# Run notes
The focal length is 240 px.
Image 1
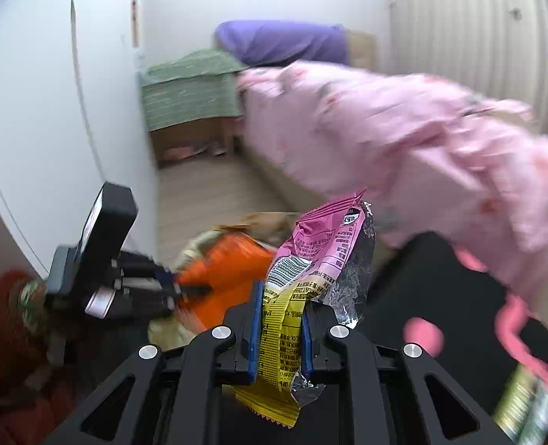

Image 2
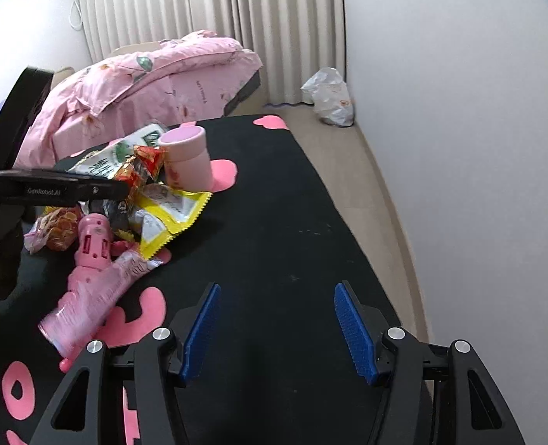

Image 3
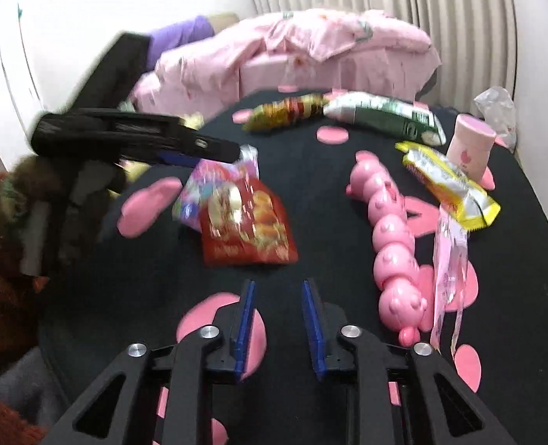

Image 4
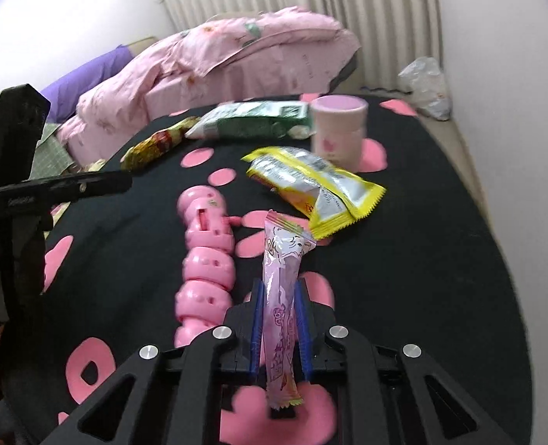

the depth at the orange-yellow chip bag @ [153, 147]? ~11.4 inches
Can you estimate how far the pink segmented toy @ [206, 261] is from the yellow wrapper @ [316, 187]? ~3.7 inches
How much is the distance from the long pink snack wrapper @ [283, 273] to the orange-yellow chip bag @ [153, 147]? ~10.8 inches
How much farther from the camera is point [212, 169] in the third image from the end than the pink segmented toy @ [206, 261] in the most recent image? 4.9 inches
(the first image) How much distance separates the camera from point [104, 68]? ~19.8 inches
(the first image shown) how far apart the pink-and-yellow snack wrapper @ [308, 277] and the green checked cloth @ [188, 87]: ~62.7 inches
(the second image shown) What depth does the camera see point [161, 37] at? ~64.4 inches
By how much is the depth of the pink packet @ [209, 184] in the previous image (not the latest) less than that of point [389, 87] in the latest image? 59.3 inches
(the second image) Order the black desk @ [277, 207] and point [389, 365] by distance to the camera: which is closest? point [389, 365]
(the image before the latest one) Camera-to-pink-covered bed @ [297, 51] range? ~20.1 inches
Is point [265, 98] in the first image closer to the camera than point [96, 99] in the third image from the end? no
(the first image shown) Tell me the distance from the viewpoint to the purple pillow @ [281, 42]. ~58.8 inches
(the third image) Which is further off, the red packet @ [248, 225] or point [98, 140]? the red packet @ [248, 225]
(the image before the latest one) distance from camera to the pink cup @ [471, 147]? ~6.8 inches
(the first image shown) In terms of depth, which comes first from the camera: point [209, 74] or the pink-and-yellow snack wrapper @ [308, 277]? the pink-and-yellow snack wrapper @ [308, 277]
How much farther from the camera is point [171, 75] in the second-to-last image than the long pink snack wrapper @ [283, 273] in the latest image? 27.0 inches
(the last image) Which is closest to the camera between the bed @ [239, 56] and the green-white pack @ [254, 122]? the green-white pack
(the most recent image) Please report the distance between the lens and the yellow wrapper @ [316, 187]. ~6.8 inches
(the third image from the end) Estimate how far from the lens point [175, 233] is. ~7.2 inches
